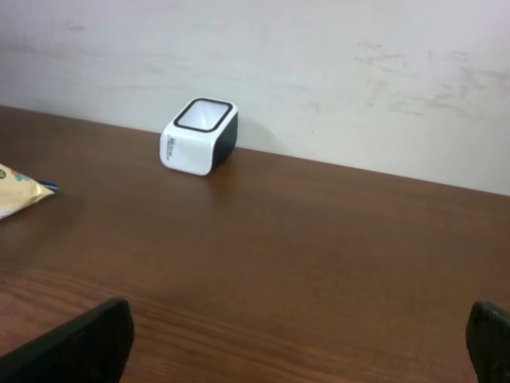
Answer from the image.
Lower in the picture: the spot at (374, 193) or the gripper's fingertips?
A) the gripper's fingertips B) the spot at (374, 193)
A
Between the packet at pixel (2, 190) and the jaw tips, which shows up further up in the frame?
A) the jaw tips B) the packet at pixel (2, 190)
B
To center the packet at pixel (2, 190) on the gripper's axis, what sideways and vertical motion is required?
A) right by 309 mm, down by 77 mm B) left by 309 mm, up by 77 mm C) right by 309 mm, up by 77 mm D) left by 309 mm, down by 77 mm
D
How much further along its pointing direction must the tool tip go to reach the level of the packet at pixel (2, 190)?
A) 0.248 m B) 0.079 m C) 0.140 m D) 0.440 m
A
